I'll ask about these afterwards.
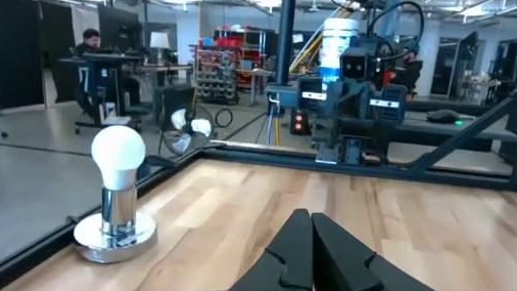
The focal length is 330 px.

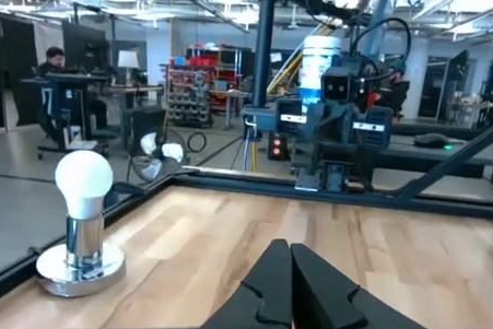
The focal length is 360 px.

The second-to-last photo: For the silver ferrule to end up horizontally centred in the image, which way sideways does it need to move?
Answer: Right
